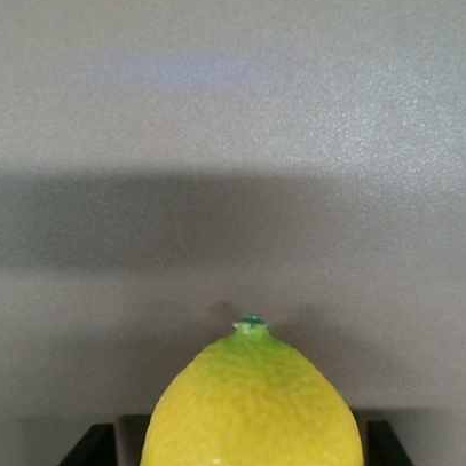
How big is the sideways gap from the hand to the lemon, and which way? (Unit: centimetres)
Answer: Probably 0.6 centimetres to the right.
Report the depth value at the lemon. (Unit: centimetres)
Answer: Around 9.6 centimetres.
